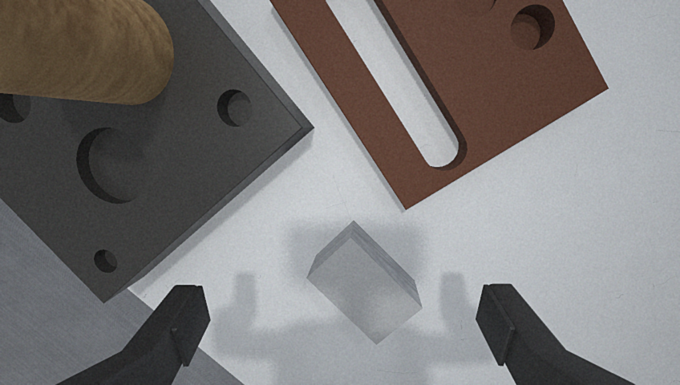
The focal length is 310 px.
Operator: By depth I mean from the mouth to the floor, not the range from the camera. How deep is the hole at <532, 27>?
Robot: 0.01 m.
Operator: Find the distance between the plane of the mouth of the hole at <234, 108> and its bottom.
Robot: 0.01 m.
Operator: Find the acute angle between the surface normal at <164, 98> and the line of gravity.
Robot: 0°.
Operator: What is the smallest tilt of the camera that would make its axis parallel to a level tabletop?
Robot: 77°.
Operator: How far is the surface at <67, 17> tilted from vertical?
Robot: 0°.
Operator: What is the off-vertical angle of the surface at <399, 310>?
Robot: 90°.
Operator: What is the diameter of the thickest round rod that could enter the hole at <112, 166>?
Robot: 0.03 m.
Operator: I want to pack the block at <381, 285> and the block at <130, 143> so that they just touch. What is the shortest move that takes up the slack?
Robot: 0.05 m.
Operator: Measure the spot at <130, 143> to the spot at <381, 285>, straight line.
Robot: 0.13 m.
